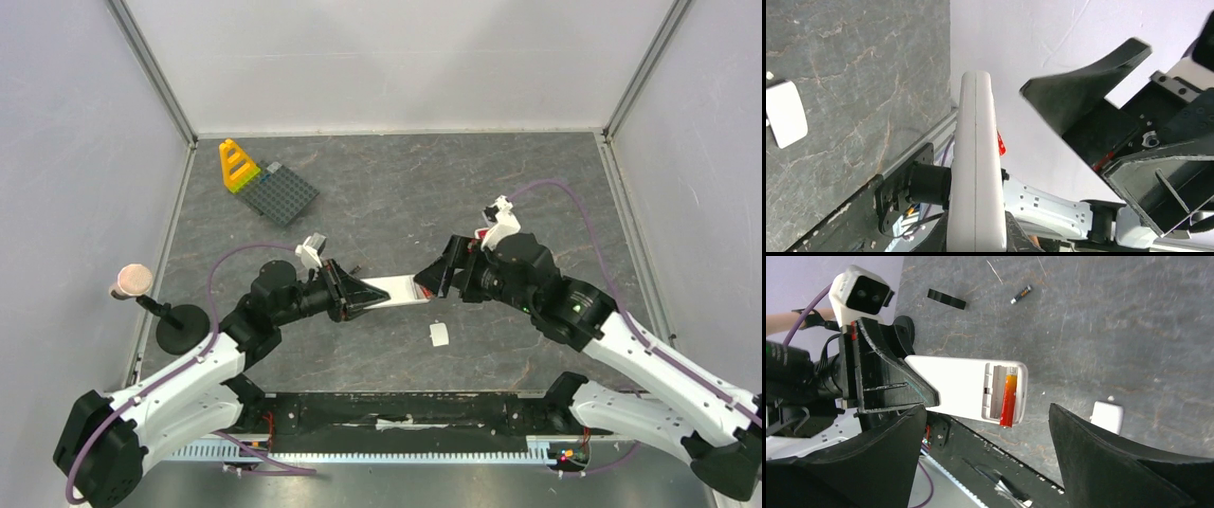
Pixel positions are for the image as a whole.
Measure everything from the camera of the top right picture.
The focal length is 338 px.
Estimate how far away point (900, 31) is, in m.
0.46
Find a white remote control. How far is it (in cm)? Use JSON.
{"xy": [976, 172], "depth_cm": 11.0}
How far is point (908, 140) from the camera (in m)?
0.54
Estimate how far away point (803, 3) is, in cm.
28.6
